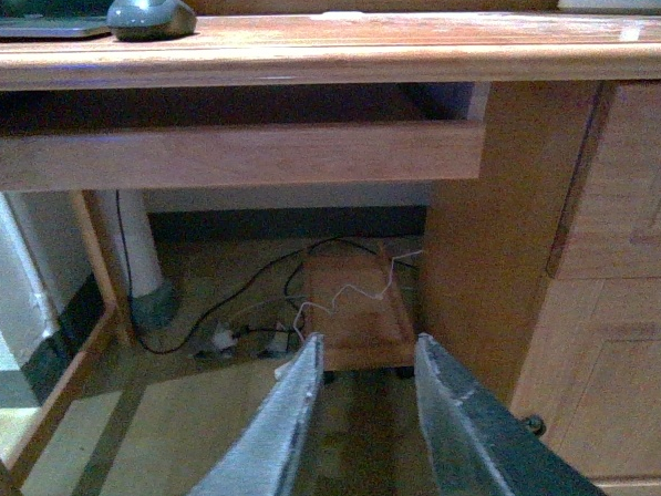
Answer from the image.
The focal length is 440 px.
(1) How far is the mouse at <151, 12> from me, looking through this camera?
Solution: 379 mm
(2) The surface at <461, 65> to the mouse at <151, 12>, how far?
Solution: 266 mm
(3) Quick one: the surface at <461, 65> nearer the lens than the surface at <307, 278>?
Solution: yes
